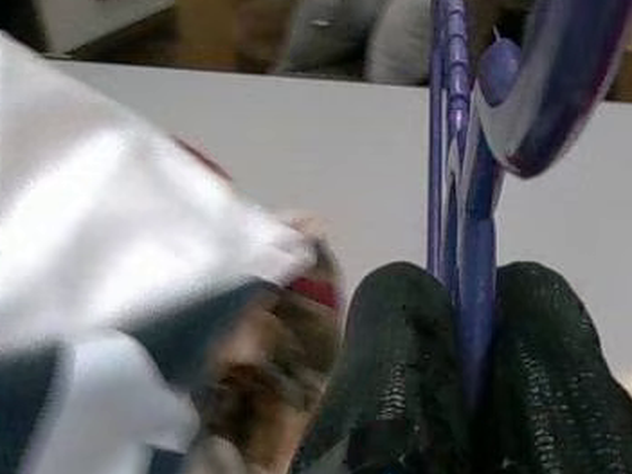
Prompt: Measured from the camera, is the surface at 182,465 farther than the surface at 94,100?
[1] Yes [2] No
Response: 2

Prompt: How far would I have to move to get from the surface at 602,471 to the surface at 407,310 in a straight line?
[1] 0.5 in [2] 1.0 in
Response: 2

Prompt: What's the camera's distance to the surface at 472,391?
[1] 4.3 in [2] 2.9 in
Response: 2

